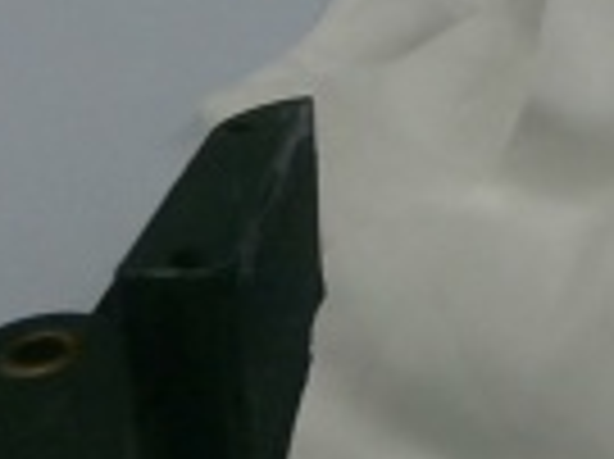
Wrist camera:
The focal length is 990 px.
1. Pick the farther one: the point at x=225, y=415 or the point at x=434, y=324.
the point at x=434, y=324
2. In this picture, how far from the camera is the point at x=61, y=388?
7.1cm
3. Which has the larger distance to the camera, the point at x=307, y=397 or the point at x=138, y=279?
the point at x=307, y=397
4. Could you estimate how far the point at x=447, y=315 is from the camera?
19.5cm
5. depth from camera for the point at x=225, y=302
7.4cm
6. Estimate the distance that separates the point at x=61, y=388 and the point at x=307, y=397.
12.7cm
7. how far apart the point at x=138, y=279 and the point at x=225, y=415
1.2cm
